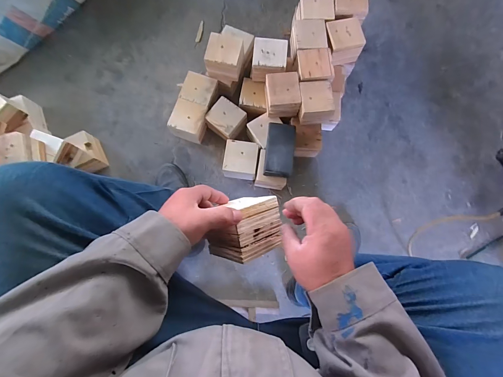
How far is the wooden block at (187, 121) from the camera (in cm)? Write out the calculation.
Opposite edges: (170, 115), (206, 127)
Real size: about 11.7 cm
Apparent size = sqrt((206 - 170)^2 + (127 - 115)^2) = 38 px
Focal length: about 270 px
Distance = focal length * real size / apparent size = 270 * 11.7 / 38 = 83.1 cm
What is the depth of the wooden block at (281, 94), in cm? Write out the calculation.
Opposite edges: (283, 72), (283, 117)
Real size: about 12.4 cm
Apparent size = 117 - 72 = 45 px
Distance = focal length * real size / apparent size = 270 * 12.4 / 45 = 74.4 cm
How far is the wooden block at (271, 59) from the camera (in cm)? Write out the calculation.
Opposite edges: (263, 37), (263, 81)
Real size: about 12.5 cm
Apparent size = 81 - 37 = 44 px
Distance = focal length * real size / apparent size = 270 * 12.5 / 44 = 76.7 cm
